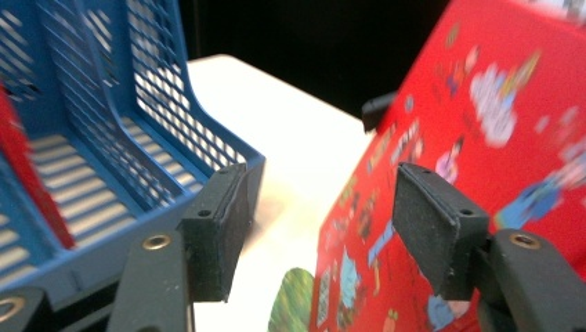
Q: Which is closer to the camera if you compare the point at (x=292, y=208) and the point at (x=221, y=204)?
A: point at (x=221, y=204)
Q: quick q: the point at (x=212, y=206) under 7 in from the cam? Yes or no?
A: Yes
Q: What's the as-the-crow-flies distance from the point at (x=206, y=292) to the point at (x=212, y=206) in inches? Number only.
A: 0.9
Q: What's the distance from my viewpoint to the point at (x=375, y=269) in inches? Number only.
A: 7.0
